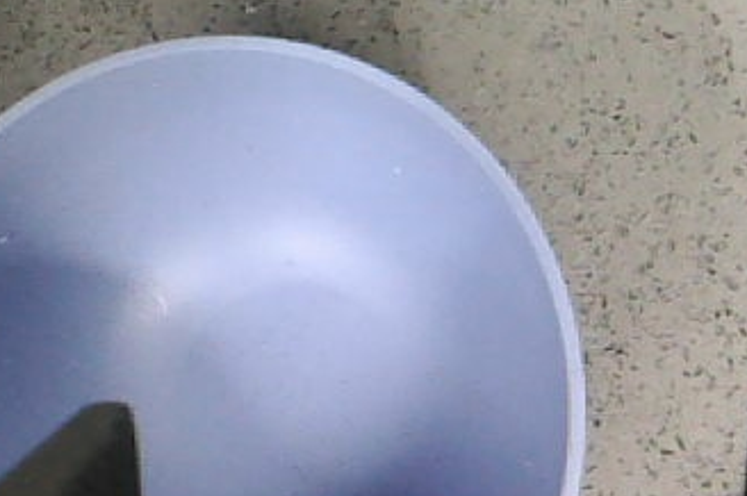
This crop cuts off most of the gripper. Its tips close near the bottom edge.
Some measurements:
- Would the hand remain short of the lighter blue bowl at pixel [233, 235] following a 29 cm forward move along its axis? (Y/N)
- N
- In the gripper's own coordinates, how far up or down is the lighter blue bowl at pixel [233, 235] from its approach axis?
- down: 4.5 cm
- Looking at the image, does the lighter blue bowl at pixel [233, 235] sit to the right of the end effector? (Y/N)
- N
